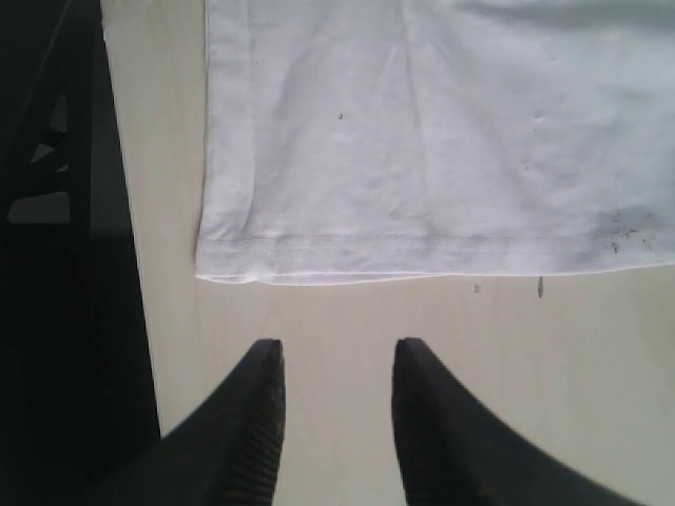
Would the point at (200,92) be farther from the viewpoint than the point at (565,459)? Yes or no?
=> yes
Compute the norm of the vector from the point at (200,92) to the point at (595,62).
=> 22.5 centimetres
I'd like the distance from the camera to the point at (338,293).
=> 28.7 centimetres
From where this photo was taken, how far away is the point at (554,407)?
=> 26.8 centimetres
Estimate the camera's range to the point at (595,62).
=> 29.0 centimetres
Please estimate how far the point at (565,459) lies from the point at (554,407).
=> 2.5 centimetres
